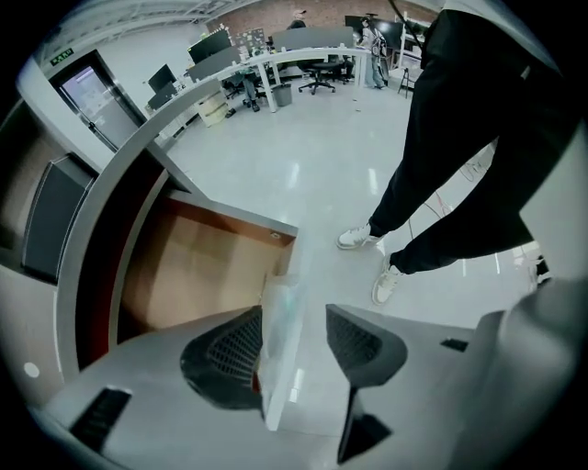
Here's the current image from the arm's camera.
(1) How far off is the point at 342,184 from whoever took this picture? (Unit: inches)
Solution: Around 36.3 in.
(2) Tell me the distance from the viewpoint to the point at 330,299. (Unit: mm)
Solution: Around 695 mm.
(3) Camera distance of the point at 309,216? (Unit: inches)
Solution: Around 34.2 in.
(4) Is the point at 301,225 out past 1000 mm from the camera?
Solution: No.
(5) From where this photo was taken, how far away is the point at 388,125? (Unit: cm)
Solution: Around 116.5 cm.
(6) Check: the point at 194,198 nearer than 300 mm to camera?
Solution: Yes.
